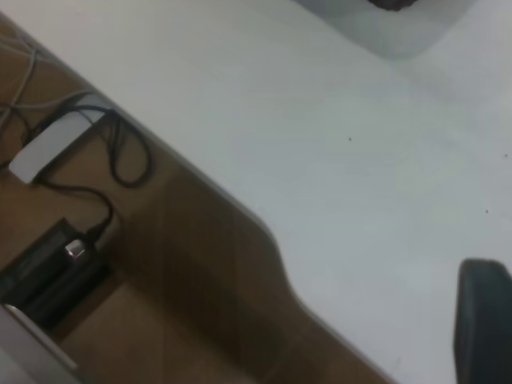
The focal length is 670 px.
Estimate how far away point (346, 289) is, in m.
0.417
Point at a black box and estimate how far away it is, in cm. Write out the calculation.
Pixel: (52, 273)
Edges: (24, 251), (75, 304)
Size in pixels = sqrt((75 - 24)^2 + (304 - 251)^2) = 74 px
True size ≈ 12.9 cm
Depth = focal length * true size / size in pixels = 670 * 12.9 / 74 = 116.8 cm
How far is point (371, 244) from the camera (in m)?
0.430
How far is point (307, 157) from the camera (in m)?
0.455
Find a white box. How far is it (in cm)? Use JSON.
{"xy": [52, 146], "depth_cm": 133.5}
